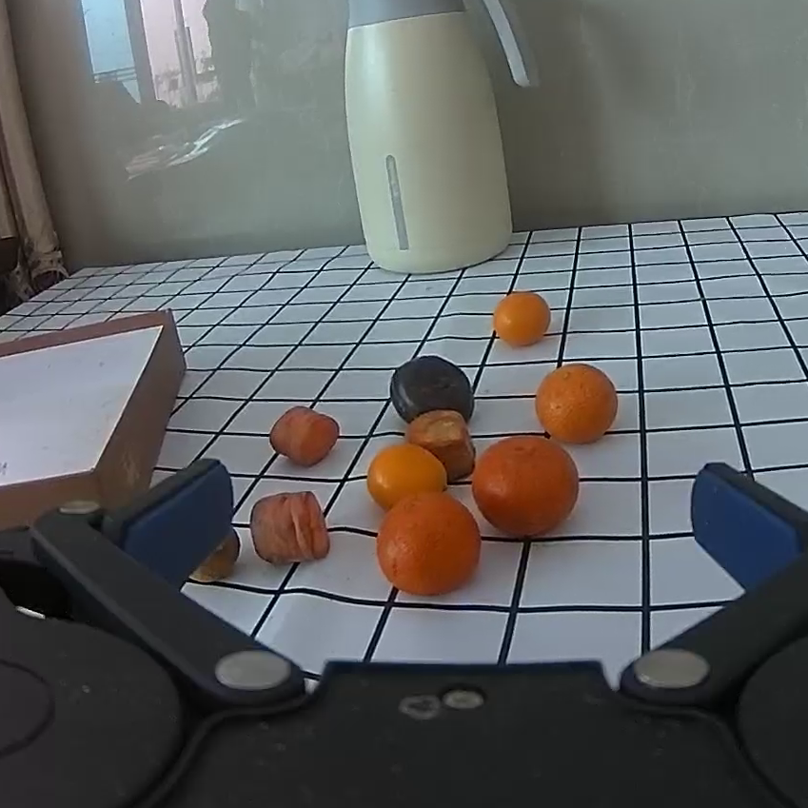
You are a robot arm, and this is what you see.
Input: In the OpenGL convention, where the camera looks down the negative z axis, which object has the more negative z value, the bigger orange located at <574, 403> or the cream thermos jug?
Output: The cream thermos jug
Input: Suppose someone exchanges the positions of the bigger orange located at <574, 403> and the dark round fruit located at <425, 385>; where would the bigger orange located at <574, 403> sit relative to the dark round fruit located at <425, 385> in the photo, left or right?
Output: Left
Input: If a sheet slid horizontally across the camera's lens and covered the bigger orange located at <574, 403> before the cream thermos jug, which side did it come in from, right or left?
Output: Right
